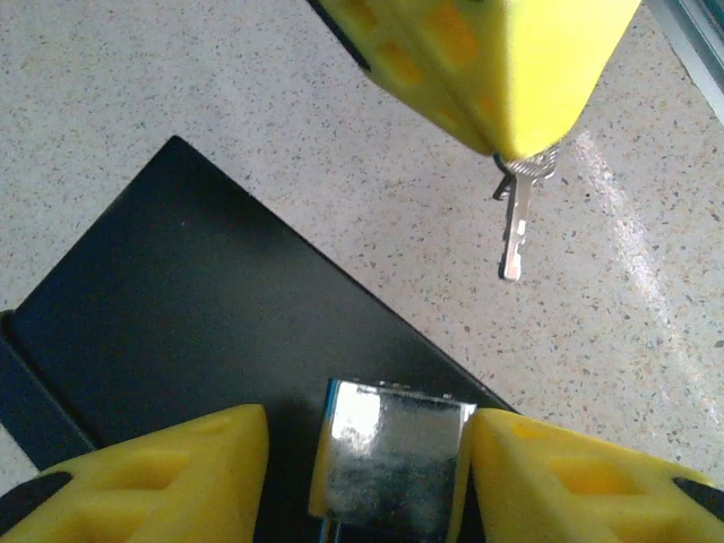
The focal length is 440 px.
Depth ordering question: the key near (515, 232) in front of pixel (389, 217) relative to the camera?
Yep
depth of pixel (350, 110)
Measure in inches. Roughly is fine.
Pixel (350, 110) sits about 12 in away.
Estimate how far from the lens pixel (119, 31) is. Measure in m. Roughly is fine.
Roughly 0.36 m.
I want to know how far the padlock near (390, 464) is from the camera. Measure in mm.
Close to 83 mm.
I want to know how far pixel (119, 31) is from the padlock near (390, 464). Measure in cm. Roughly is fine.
Looks like 41 cm.
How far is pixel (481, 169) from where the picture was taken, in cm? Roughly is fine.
The depth is 28 cm.
